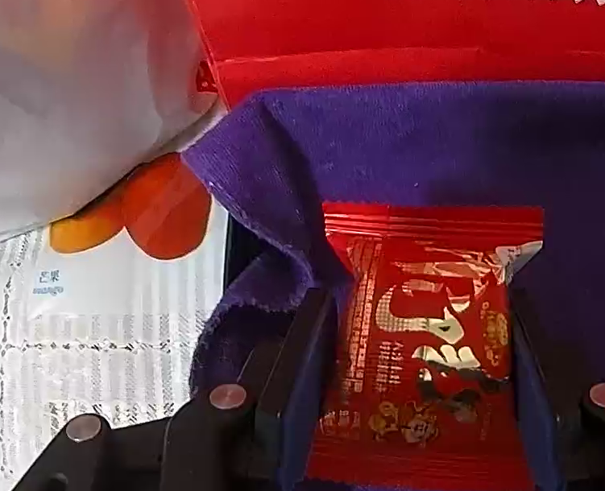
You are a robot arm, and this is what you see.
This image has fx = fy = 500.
- Tell me the distance from the viewpoint to point column 147, row 336. Answer in mm. Number only.
= 189
- How far is point column 497, row 396 from me, looking through this camera, in mm? Number only.
= 91
- What's the distance from my viewpoint to point column 134, row 183, in mm? Number only.
= 217
- Estimate how far from the lens point column 342, row 120 is. Answer in mm. Number only.
= 182
- Point column 271, row 408 vs point column 372, row 328: is the first one nearer the camera?
= yep
